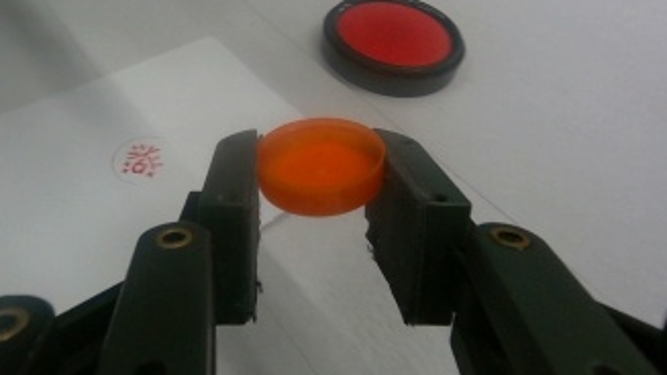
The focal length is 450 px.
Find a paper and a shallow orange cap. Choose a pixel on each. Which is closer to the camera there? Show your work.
Paper: pixel (25, 198), depth ≈ 15.6 cm
Shallow orange cap: pixel (321, 155), depth ≈ 8.5 cm
Depths: 8.5 < 15.6
Closer to the camera: shallow orange cap
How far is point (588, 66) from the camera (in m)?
0.228
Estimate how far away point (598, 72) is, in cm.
22.5
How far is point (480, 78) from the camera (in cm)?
21.6
